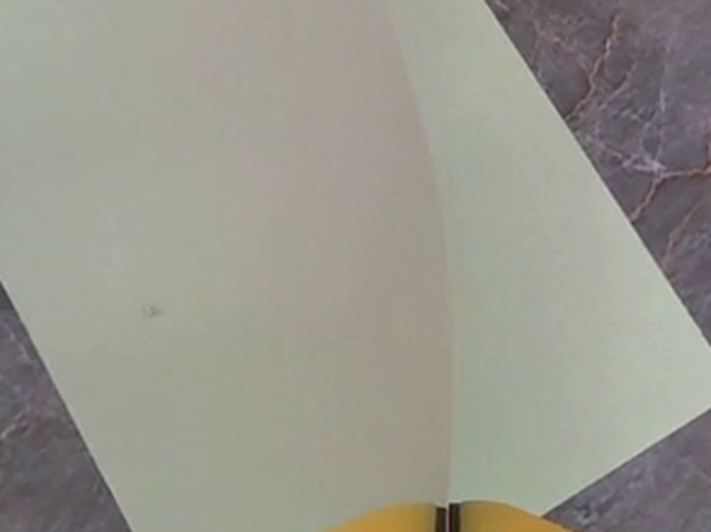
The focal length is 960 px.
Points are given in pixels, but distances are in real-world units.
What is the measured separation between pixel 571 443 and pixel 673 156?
0.05 m

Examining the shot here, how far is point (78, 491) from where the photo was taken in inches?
6.36

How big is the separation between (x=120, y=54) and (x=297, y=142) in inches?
1.41

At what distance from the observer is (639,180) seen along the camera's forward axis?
15.9cm

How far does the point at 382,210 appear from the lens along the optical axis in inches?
6.40

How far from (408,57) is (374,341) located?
1.95 inches

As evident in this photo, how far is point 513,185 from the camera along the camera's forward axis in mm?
161

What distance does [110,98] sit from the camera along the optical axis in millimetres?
170

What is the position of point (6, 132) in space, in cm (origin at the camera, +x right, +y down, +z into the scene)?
(-6.1, -2.4, 17.1)

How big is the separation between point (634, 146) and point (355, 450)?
69 mm

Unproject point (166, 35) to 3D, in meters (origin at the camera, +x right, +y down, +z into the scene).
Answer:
(-0.033, -0.041, 0.170)

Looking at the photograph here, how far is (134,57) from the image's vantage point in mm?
170

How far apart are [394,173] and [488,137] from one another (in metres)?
0.02

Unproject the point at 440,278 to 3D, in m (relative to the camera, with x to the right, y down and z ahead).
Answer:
(0.014, 0.002, 0.160)

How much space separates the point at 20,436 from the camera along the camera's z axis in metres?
0.16

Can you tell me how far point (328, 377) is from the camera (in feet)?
0.53

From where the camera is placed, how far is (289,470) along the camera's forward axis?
0.16 metres
